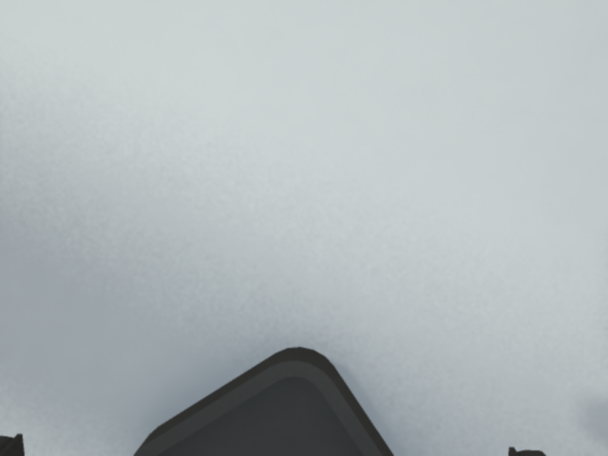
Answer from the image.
distance the surface at (512,180) to the surface at (41,90) ... 0.15m.
the surface at (512,180) z-depth ... 0.17m.
the surface at (370,25) camera depth ... 0.16m.
